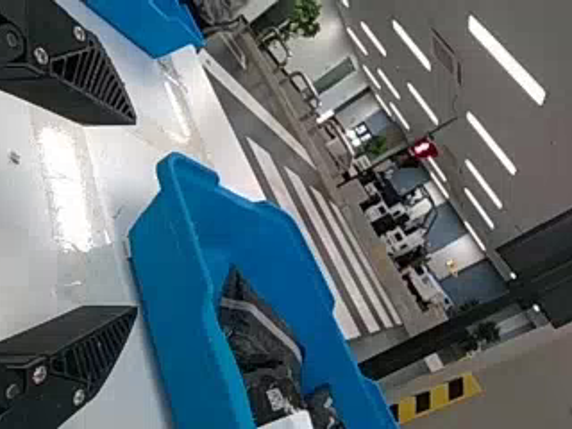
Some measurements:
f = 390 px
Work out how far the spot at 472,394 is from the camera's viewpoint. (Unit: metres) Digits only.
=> 2.063
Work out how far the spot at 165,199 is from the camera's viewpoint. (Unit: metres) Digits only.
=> 0.259
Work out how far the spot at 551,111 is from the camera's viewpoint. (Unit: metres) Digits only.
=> 4.082
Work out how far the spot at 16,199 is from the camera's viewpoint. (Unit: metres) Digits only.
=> 0.234
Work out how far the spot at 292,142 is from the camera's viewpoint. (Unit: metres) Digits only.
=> 6.628
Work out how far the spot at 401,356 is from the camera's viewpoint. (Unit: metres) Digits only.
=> 1.549
